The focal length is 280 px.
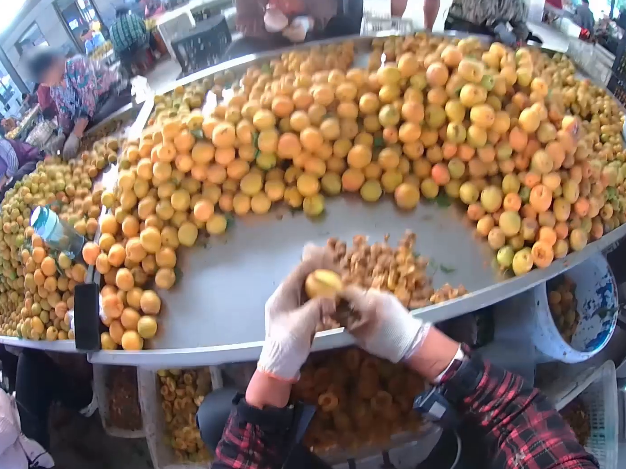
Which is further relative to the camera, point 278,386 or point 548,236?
point 548,236

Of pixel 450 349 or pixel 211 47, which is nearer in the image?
pixel 450 349

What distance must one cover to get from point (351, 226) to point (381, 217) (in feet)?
0.22

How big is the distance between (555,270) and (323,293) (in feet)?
1.48

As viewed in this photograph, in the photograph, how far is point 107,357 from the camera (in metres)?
0.43

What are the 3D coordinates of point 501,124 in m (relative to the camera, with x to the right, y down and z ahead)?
(0.402, -0.236, 0.457)

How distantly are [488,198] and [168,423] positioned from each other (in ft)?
3.78

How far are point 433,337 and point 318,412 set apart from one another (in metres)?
0.37

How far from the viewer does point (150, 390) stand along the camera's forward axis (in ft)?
2.40

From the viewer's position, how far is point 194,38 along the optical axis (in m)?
1.42

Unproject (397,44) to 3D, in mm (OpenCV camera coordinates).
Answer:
(330, -748, 863)

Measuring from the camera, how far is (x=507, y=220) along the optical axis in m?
0.45

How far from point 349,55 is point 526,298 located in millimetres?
996

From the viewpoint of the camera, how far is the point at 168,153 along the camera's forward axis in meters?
0.58

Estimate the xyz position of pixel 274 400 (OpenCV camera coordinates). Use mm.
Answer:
(-48, 207, 300)

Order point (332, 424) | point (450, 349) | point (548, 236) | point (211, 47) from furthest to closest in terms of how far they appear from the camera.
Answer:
point (211, 47) > point (332, 424) > point (548, 236) > point (450, 349)

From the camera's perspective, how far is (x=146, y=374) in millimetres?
753

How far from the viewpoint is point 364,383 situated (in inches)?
22.26

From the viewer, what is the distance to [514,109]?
0.45m

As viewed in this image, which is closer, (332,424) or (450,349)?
(450,349)

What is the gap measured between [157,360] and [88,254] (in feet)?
1.11

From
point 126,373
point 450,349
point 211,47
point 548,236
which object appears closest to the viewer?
point 450,349

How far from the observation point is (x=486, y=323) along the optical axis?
768mm
